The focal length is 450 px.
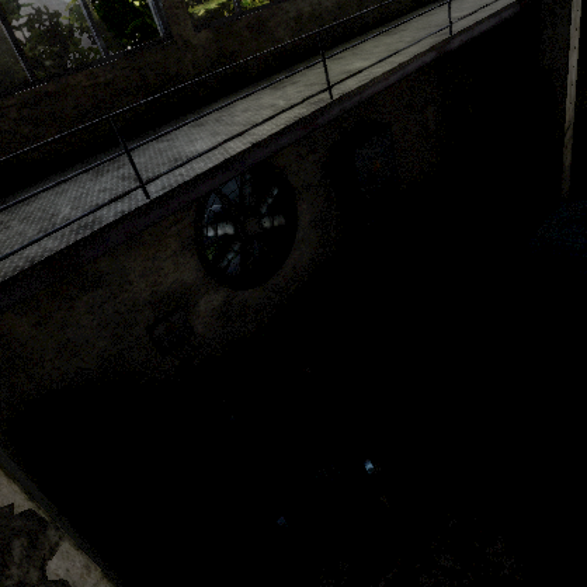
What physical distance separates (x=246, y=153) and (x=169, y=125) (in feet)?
7.80

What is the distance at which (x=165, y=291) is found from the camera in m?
6.60

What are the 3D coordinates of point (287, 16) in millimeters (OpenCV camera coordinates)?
(-124, -4433, 6871)

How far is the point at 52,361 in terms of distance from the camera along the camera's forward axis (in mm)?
5694

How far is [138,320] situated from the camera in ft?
21.0

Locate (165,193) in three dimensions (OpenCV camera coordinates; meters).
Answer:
(-1.03, -0.81, 3.49)

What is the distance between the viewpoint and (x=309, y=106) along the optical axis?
15.1 ft

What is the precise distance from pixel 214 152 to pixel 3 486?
3.00m

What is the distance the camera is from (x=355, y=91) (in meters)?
4.77

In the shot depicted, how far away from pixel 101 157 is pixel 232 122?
64.9 inches

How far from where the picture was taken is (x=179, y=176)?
3.75m

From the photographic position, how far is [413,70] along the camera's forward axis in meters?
5.60

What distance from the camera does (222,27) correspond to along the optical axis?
6.14 m

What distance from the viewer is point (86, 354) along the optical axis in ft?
19.7

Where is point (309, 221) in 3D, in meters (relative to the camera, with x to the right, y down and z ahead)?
(0.27, -1.41, 8.45)
